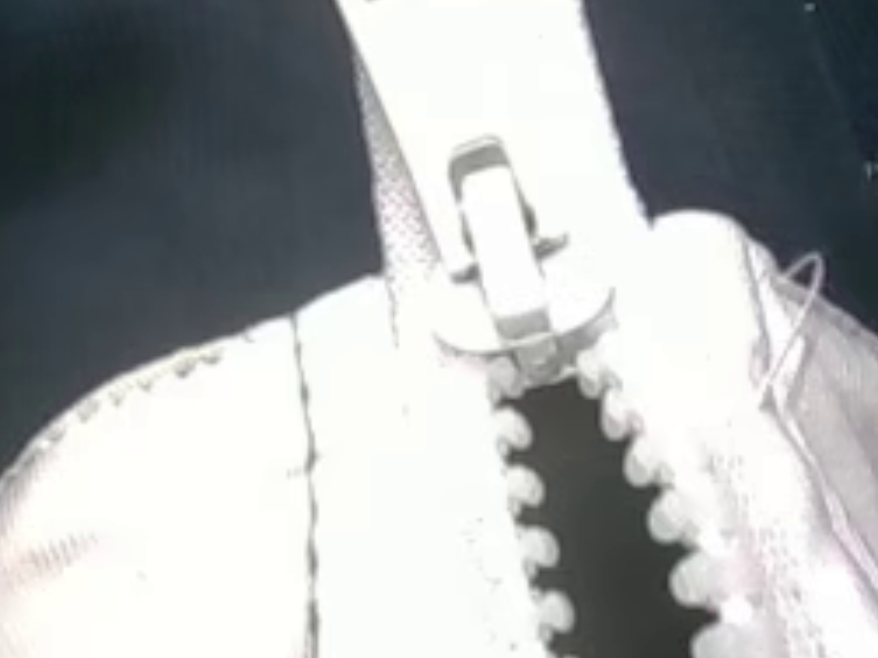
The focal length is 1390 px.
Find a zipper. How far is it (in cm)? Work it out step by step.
Pixel: (512, 215)
Edge pixels: (371, 155), (604, 92)
Apparent span = sqrt((604 - 371)^2 + (155 - 92)^2) = 241 px
True span: about 1.7 cm
Depth = focal length * true span / apparent span = 1390 * 1.7 / 241 = 9.8 cm
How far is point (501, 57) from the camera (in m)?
0.10
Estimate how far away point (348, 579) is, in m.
0.08
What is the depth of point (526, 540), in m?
0.08
